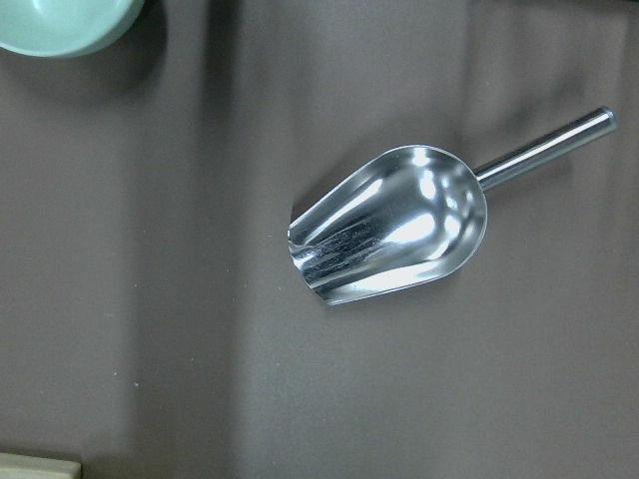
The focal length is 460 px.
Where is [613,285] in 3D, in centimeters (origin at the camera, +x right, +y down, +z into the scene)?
(23.7, 3.9, 37.3)

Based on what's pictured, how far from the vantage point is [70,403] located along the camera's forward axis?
1.259 ft

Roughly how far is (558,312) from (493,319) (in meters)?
0.053

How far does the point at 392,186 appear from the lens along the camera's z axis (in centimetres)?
33.3

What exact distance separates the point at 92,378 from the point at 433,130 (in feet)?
1.123

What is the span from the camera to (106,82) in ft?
1.161

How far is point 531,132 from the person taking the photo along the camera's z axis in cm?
35.8

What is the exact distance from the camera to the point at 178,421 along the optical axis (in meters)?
0.386

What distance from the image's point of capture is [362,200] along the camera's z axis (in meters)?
0.339

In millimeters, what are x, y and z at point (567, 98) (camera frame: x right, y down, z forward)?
(190, -108, 355)

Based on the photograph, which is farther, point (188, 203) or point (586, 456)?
point (586, 456)

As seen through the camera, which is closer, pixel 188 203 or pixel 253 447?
pixel 188 203

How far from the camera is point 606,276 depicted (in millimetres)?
372

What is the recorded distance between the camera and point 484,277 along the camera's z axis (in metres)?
0.372

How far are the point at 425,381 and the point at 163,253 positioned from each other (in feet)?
0.782

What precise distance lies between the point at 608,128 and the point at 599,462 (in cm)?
28.3

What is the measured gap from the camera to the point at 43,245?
14.51 inches

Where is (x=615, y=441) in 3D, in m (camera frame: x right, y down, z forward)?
(0.250, 0.173, 0.389)

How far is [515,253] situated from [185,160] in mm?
272

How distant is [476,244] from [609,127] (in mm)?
113
